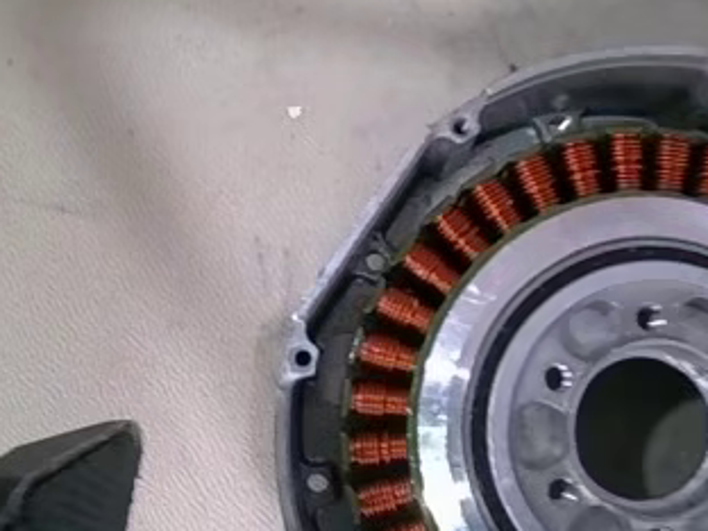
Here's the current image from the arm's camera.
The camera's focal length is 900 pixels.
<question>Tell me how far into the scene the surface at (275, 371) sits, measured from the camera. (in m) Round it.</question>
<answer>0.14 m</answer>
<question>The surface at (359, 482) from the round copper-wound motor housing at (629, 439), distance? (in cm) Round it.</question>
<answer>4 cm</answer>
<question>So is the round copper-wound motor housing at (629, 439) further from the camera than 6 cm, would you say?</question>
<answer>yes</answer>
